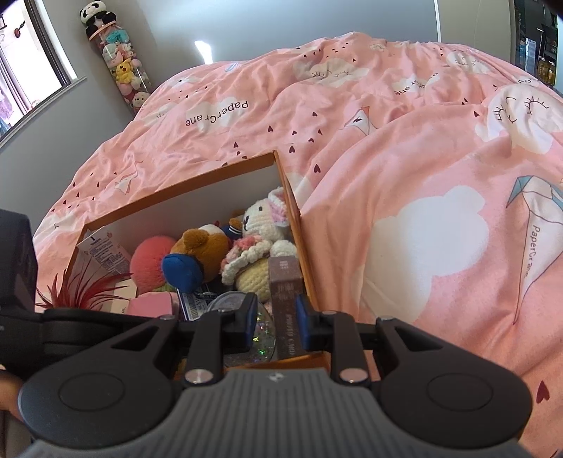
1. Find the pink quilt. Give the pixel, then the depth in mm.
(422, 169), 271mm
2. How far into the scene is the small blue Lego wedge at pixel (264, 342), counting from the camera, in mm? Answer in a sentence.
I can't tell, because I don't see any small blue Lego wedge.
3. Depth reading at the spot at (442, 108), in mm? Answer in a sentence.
It's roughly 360mm from the lens.
